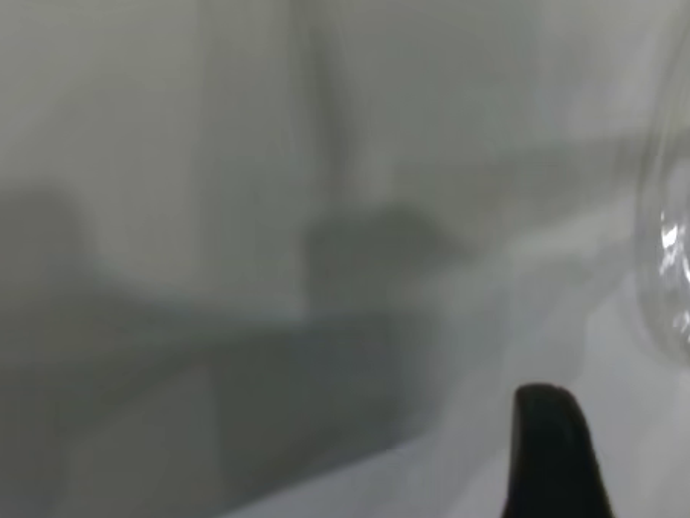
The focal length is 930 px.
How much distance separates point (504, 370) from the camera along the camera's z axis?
15.2 cm

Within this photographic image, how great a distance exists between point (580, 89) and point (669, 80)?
0.03 metres

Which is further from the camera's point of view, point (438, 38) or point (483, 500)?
point (483, 500)

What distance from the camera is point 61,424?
101 millimetres

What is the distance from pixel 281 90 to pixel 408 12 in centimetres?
2.2

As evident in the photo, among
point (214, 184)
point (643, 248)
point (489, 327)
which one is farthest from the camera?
point (643, 248)

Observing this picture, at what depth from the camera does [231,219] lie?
0.352 ft

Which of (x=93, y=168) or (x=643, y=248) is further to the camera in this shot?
(x=643, y=248)

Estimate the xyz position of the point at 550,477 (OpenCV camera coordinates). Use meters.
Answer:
(0.022, 0.023, 0.099)

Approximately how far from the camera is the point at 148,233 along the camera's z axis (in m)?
0.10

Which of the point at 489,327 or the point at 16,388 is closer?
the point at 16,388

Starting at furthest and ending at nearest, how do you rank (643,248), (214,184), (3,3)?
1. (643,248)
2. (214,184)
3. (3,3)

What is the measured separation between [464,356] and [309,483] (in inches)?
1.25

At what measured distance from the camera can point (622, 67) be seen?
5.94 inches

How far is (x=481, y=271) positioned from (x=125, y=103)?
0.214 feet

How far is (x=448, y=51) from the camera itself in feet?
0.40

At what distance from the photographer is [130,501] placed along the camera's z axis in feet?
0.35

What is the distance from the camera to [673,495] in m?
0.21

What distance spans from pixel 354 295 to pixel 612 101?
0.06 meters

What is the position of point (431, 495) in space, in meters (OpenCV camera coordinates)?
(0.014, 0.037, 0.147)

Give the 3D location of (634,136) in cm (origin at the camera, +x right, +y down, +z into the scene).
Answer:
(5.0, -2.1, 15.8)

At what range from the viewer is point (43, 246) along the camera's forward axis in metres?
0.09
